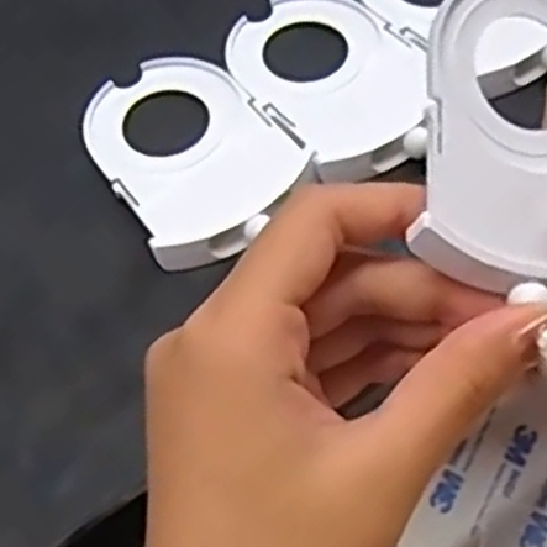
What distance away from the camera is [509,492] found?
29.9 centimetres

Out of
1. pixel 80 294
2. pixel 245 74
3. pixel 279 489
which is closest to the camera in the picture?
pixel 279 489

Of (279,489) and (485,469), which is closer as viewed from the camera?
(279,489)

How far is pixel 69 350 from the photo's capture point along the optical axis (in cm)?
27.9

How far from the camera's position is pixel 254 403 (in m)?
0.207

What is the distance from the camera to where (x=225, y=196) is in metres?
0.297

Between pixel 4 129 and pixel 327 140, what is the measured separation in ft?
0.353

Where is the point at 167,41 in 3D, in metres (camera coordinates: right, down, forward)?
(-0.037, -0.081, 0.333)

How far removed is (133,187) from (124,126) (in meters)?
0.026

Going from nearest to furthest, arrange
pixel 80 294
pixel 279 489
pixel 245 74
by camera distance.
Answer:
1. pixel 279 489
2. pixel 80 294
3. pixel 245 74

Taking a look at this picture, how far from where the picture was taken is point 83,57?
1.088 feet

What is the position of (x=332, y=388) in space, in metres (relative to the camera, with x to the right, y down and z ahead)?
(0.016, 0.030, 0.261)

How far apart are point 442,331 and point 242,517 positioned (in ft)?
0.240

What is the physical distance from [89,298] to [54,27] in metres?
0.112

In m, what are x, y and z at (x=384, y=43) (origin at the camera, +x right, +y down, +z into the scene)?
(0.038, -0.078, 0.326)

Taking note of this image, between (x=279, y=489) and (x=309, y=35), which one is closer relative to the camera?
(x=279, y=489)

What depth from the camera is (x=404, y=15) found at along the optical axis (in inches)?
13.05

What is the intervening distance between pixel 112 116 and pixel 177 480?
0.146 meters

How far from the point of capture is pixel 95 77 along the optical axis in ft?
1.070

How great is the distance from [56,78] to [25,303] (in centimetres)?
8.7

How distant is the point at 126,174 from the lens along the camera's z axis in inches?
12.01

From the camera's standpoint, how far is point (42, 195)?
0.993 ft

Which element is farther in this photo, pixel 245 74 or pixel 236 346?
pixel 245 74
